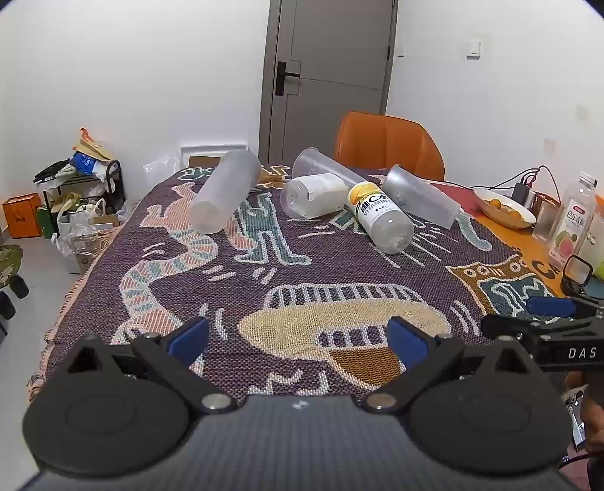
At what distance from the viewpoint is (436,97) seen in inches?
48.37

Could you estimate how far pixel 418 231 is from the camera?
1.500 feet

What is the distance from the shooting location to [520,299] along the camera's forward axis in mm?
310

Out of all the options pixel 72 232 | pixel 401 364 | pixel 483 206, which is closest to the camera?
pixel 401 364

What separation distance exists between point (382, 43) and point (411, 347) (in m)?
2.088

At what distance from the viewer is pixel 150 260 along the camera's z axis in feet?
1.052

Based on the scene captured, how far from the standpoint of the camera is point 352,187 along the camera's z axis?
473 mm

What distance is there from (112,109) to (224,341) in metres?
1.923

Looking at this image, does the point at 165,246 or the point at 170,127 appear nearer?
the point at 165,246

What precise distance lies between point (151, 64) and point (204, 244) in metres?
1.699

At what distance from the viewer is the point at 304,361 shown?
22.7 cm

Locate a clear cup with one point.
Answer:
(325, 164)

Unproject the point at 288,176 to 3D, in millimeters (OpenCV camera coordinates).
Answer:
(-23, -168, 610)

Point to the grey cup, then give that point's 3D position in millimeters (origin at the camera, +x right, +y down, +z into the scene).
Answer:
(421, 196), at (224, -102, 476)

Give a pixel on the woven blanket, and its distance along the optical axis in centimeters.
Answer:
(302, 272), 33.3 centimeters

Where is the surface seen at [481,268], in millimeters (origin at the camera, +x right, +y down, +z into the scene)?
(276, 25, 363)

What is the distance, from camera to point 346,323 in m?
0.269

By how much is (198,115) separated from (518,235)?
5.844 feet

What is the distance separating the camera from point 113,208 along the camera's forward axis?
1.542 metres

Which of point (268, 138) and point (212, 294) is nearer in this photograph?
point (212, 294)
